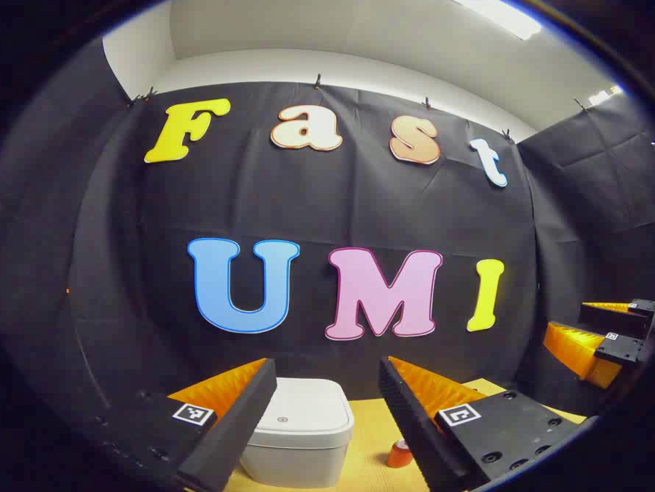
What's the range from the camera to pixel column 505, row 324? Tell me briefly.
Looks like 70 centimetres.
need distance pixel column 505, row 324 to pixel column 352, row 246
Tell me briefly.
About 74 centimetres.
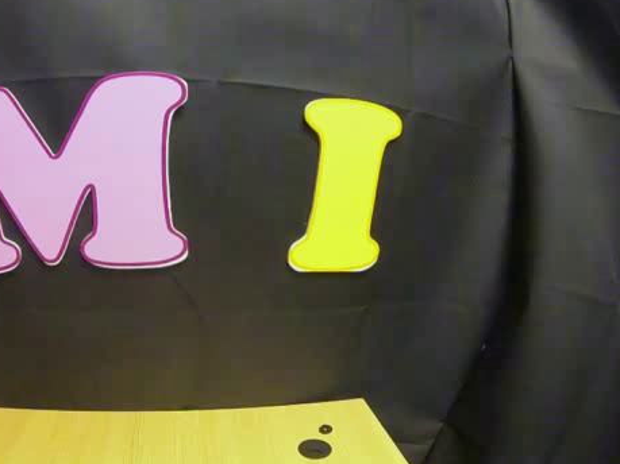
What's the range from the camera to pixel column 422, row 170? Tell me briefly.
Looks like 70 centimetres.
need distance pixel column 137, row 30 to pixel column 322, row 267
Tell me briefly.
About 48 centimetres.
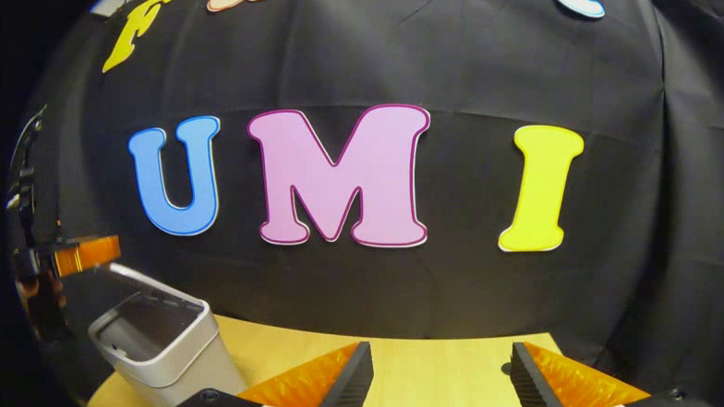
What's the range from the camera to pixel column 375, row 292? Tell me briefly.
Looks like 63 centimetres.
need distance pixel column 375, row 292 to pixel column 680, row 301
Tell me briefly.
About 79 centimetres.
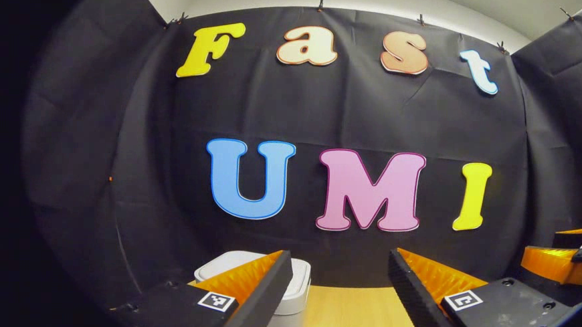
What's the range from the camera to pixel column 427, row 211? Tell me briefly.
Looks like 62 centimetres.
need distance pixel column 361, row 234 to pixel column 296, row 174
Tell me briefly.
About 33 centimetres.
